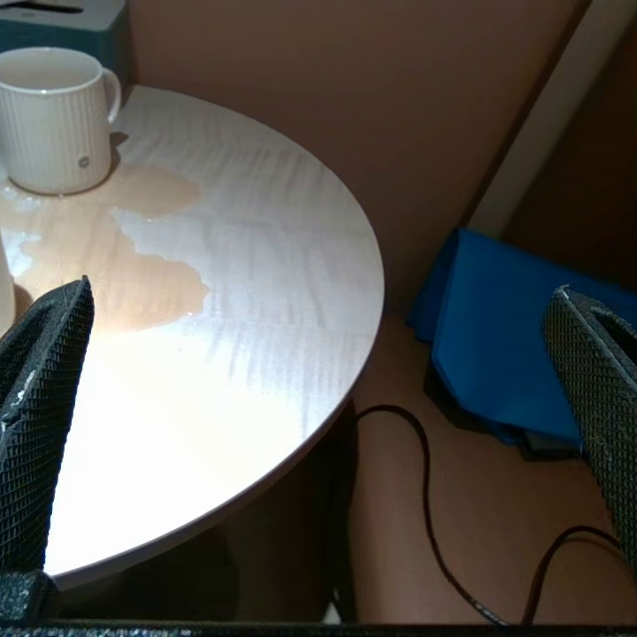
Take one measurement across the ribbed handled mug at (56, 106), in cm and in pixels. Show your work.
True size ≈ 12.6 cm
Opposite edges: (48, 47), (69, 194)
Size in pixels = sqrt((69 - 48)^2 + (194 - 47)^2) = 148 px
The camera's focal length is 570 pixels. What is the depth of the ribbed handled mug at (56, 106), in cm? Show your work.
Depth = focal length * true size / size in pixels = 570 * 12.6 / 148 = 48.5 cm
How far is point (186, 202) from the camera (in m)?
0.51
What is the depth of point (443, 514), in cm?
61.6
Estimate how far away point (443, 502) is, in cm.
62.6
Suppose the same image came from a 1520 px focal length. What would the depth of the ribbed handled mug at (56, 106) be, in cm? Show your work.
Depth = focal length * true size / size in pixels = 1520 * 12.6 / 148 = 129.4 cm
